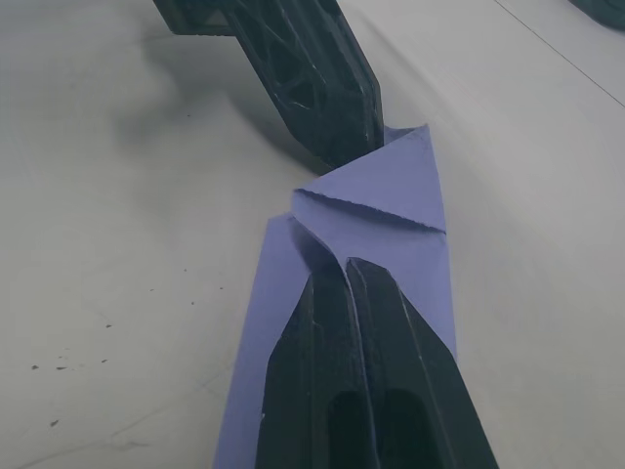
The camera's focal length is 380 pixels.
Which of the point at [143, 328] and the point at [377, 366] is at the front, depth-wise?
The point at [377, 366].
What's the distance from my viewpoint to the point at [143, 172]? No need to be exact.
13 centimeters.
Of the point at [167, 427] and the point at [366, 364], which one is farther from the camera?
The point at [167, 427].
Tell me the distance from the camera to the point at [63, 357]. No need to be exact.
9 centimeters.
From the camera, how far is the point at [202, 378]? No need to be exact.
10 centimeters.
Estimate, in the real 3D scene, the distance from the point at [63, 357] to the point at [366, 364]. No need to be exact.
8 centimeters.
